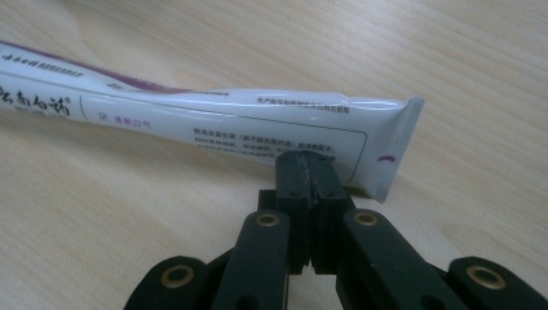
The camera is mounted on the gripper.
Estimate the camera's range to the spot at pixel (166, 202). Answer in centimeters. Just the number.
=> 12.4
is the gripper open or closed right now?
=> closed
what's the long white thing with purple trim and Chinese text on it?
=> a toothpaste tube
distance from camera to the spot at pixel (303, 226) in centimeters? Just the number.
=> 7.5
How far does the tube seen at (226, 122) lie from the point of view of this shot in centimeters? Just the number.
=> 11.5
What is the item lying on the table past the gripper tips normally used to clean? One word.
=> teeth
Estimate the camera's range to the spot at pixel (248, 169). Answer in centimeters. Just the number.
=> 13.1
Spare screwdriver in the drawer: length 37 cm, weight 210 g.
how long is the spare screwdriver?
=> 37 cm
